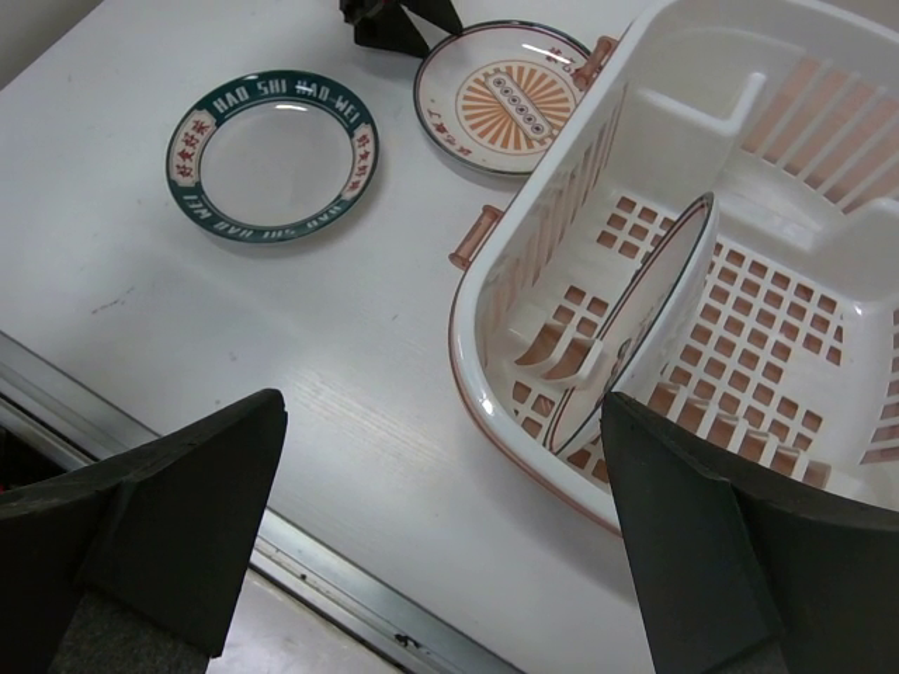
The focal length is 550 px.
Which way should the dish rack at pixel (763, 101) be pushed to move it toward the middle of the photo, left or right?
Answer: left
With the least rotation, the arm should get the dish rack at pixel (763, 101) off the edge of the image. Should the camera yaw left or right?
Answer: left
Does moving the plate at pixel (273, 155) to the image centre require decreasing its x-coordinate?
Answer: no
